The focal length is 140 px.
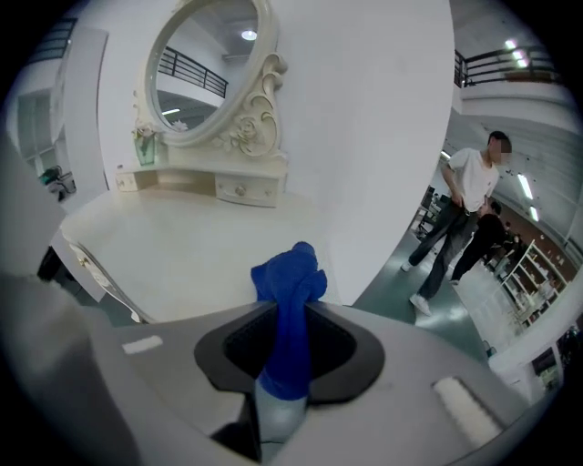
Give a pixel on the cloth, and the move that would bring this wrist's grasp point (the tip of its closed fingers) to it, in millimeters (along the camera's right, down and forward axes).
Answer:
(289, 278), offset (5, -16, -1)

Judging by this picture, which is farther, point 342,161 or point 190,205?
point 342,161

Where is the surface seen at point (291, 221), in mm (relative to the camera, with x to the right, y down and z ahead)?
(-3, -24, 321)

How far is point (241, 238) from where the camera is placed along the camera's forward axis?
0.816 feet

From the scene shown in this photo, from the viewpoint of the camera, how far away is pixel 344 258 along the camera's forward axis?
0.612 metres

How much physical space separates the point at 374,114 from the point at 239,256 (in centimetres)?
50.4

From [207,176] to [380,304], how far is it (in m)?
1.793

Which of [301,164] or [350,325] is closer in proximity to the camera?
[350,325]

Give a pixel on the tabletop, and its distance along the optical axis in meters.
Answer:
(181, 246), 0.202 meters

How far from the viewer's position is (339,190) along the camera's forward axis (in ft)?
1.424

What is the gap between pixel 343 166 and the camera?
1.266 feet

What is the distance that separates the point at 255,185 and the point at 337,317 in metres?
0.314

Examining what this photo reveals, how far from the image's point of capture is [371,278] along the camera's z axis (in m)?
0.692

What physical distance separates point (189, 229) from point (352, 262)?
651mm

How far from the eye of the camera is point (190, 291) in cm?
14.9

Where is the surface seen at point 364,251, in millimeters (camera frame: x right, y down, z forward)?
(333, 91, 585)

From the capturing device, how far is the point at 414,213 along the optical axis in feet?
1.516

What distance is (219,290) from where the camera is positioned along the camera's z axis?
6.30 inches

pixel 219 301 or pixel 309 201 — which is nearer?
pixel 219 301
